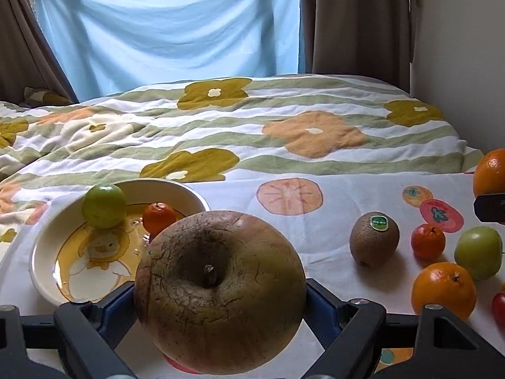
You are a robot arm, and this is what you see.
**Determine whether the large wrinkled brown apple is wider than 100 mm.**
No.

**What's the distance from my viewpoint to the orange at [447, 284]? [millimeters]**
218

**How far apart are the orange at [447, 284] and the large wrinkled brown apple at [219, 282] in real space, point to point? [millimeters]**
207

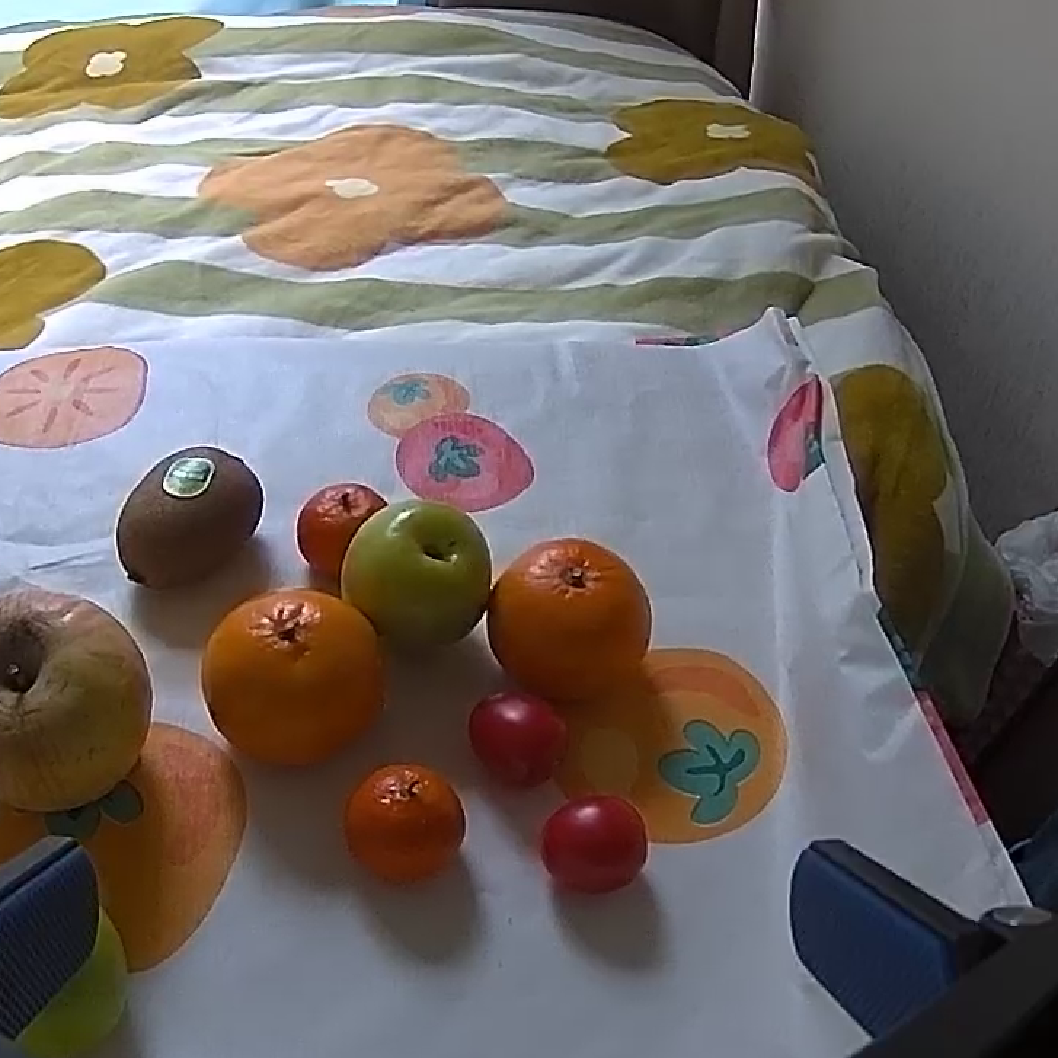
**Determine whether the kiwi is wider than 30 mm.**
Yes.

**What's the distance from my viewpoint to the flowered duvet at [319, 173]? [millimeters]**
989

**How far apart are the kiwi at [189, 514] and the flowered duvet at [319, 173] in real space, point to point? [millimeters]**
704

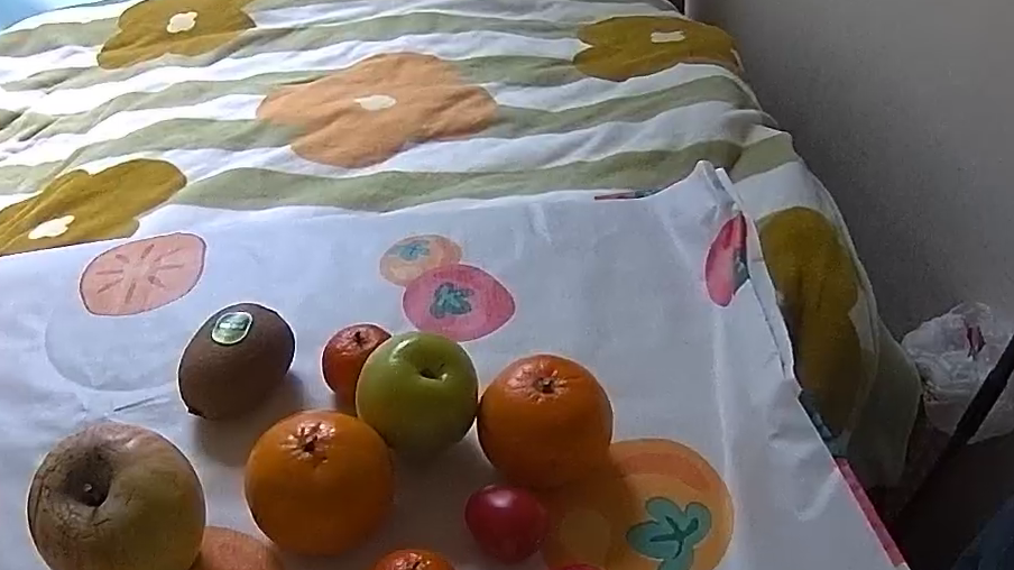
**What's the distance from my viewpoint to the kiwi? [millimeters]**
374

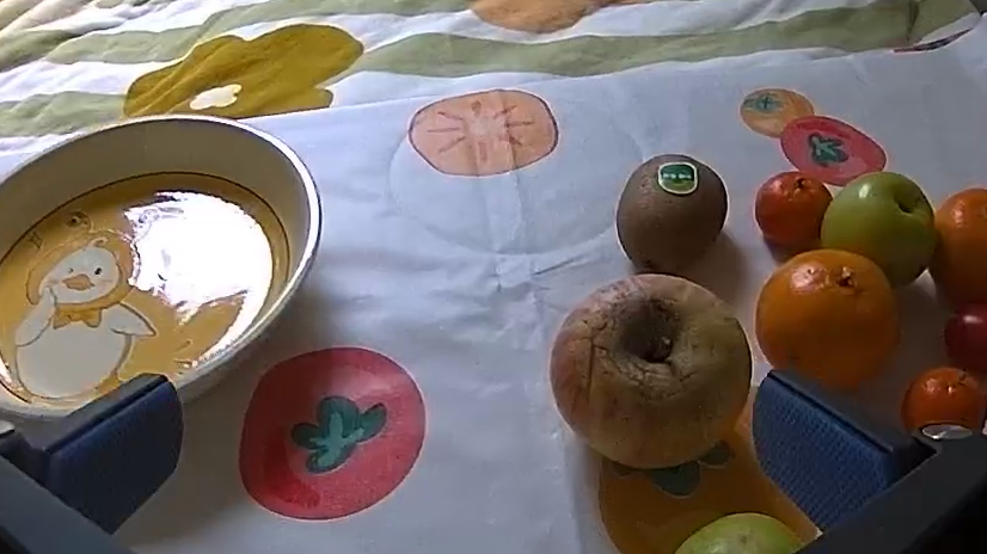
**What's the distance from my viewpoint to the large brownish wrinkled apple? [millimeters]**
295

